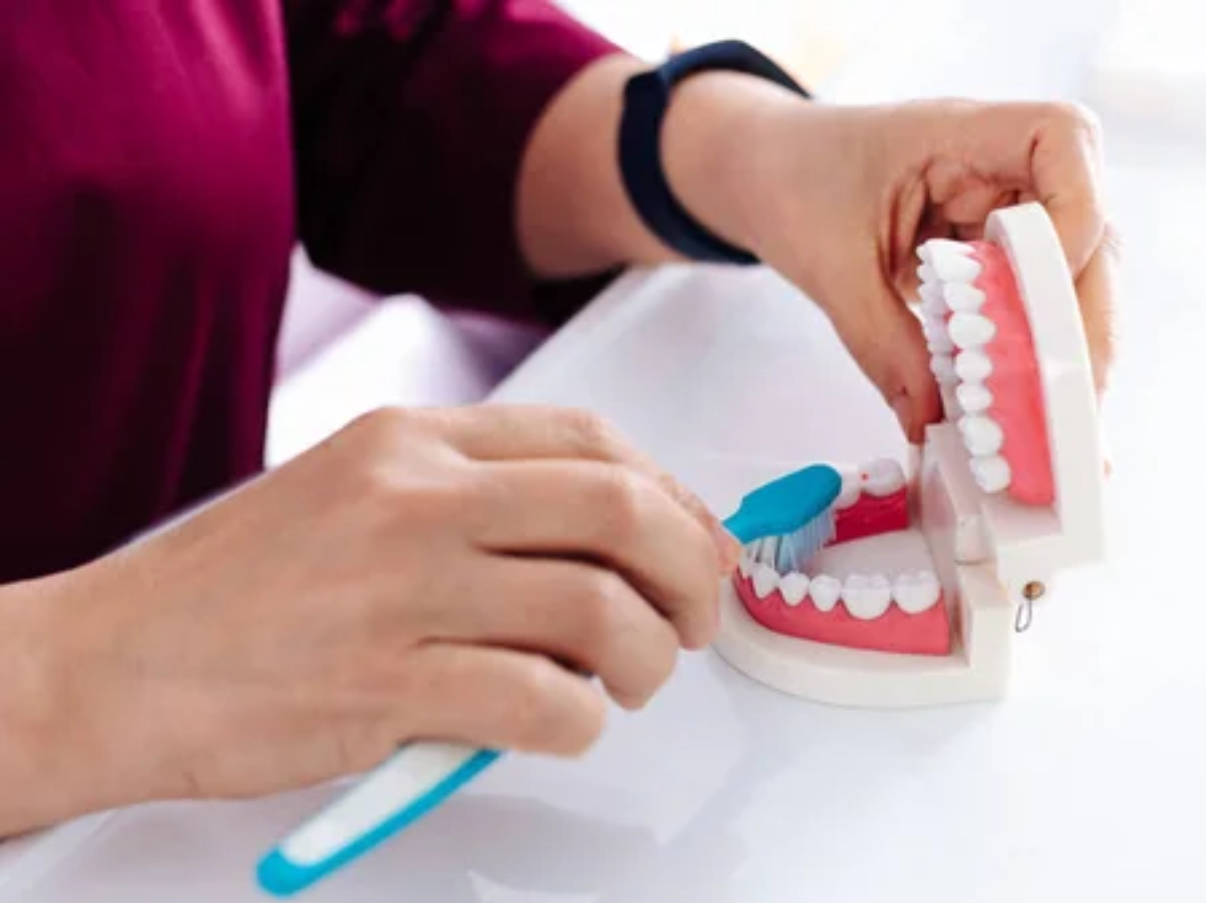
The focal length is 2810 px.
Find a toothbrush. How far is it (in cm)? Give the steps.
Pixel: (462, 762)
Edge pixels: (263, 885), (842, 478)
Size in pixels = sqrt((842 - 263)^2 + (885 - 478)^2) = 708 px
Actual size ≈ 15.7 cm
Distance = focal length * actual size / size in pixels = 2810 * 15.7 / 708 = 62.3 cm
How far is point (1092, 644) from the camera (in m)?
0.71
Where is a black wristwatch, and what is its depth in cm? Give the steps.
Pixel: (649, 154)
Edge pixels: (663, 239), (700, 46)
Size in pixels = sqrt((700 - 663)^2 + (239 - 46)^2) = 197 px
Actual size ≈ 6.0 cm
Distance = focal length * actual size / size in pixels = 2810 * 6.0 / 197 = 85.6 cm
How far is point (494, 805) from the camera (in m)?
0.67
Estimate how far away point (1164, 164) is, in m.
0.91
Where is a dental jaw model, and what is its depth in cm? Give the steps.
Pixel: (947, 499)
Edge pixels: (840, 703), (1065, 258)
Size in pixels = sqrt((1065 - 840)^2 + (703 - 258)^2) = 499 px
Actual size ≈ 12.2 cm
Distance = focal length * actual size / size in pixels = 2810 * 12.2 / 499 = 68.7 cm
